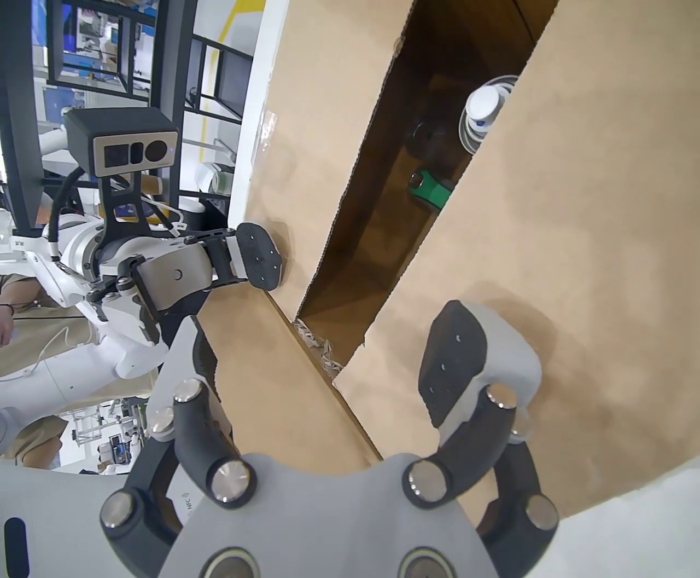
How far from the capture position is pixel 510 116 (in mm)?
88

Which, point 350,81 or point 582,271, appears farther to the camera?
point 350,81

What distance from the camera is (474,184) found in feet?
0.33

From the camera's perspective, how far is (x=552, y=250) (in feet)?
0.28

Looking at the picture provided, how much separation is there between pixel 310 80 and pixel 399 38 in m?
0.07

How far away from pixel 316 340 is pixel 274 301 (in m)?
0.06

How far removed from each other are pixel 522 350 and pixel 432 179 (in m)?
0.22

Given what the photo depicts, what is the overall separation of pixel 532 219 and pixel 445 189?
18.1 centimetres

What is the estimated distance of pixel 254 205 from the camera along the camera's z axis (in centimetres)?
24.1

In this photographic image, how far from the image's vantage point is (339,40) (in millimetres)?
137

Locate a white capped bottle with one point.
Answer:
[483,106]

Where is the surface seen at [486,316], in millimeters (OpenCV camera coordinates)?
(47, 7, 87)

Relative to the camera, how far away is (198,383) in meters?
0.08

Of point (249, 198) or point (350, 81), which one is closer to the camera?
point (350, 81)

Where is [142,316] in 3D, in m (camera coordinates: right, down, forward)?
(-0.112, 0.012, 0.146)

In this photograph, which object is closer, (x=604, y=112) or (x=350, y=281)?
(x=604, y=112)

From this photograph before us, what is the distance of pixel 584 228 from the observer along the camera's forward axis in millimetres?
78

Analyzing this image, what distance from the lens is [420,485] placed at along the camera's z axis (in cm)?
5.5
